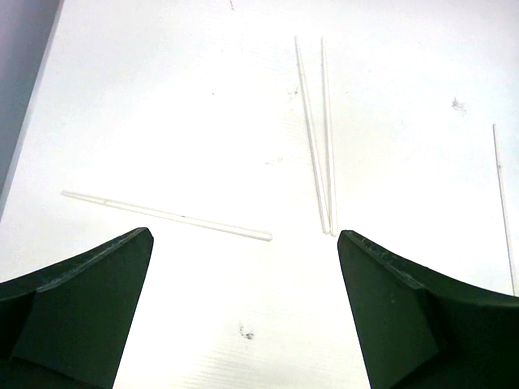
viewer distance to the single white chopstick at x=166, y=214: 339 millimeters
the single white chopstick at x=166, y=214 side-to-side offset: left: 91 millimeters
